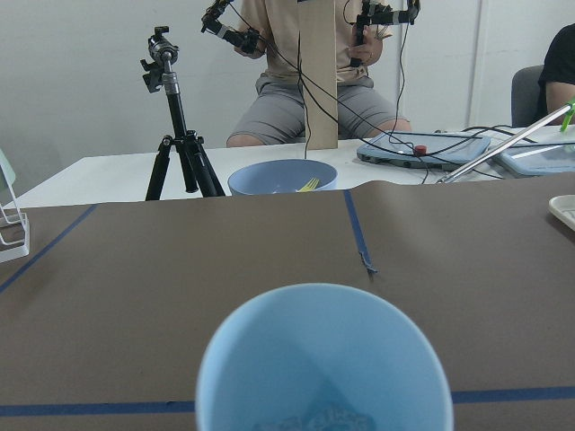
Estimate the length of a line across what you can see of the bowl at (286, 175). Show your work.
True size ≈ 19.7 cm
Opposite edges: (228, 179), (336, 173)
Size in the image = √((336 − 228)² + (179 − 173)²) = 108 px
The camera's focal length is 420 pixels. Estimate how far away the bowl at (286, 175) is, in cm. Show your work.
Depth = focal length × true size ÷ size in the image = 420 × 19.7 ÷ 108 = 76.6 cm
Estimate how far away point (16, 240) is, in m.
0.56
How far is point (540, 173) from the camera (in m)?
0.85
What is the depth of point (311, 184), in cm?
80.9
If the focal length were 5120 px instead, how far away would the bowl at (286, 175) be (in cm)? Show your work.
Depth = focal length × true size ÷ size in the image = 5120 × 19.7 ÷ 108 = 933.9 cm
